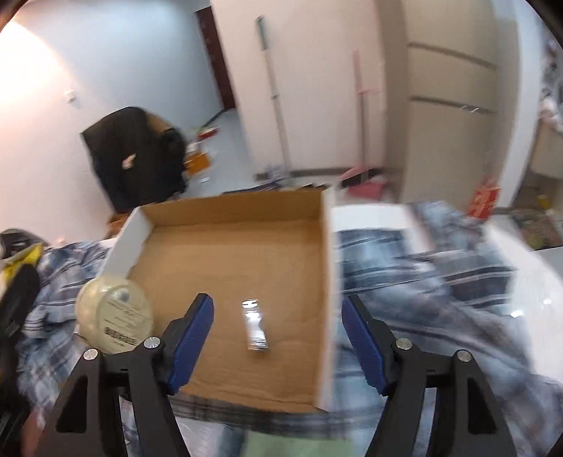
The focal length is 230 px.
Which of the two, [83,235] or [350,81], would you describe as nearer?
[350,81]

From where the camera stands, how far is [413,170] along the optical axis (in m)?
1.00

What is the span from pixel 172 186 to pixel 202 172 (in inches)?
30.26

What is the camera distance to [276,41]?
1.01m

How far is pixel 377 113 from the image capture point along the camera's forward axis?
4.037 ft

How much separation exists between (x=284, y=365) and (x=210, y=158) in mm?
2391

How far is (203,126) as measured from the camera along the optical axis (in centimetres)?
321.6

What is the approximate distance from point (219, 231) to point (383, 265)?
177mm

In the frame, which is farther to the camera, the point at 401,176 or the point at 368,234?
the point at 401,176

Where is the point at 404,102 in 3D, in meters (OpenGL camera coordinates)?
(0.575, 0.597, -0.840)

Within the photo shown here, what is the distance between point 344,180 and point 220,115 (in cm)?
318.1

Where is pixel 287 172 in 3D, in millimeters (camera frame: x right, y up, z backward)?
(42, 399, -1595)

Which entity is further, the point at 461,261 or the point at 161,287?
the point at 161,287

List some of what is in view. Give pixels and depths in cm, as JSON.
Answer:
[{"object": "cardboard box", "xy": [221, 212], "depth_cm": 24.8}, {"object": "silver packet", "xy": [255, 330], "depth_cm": 16.6}]

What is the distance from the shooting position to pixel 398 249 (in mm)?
204

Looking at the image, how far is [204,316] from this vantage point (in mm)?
99

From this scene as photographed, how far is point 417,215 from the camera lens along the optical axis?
0.780 ft

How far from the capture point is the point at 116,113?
957 millimetres
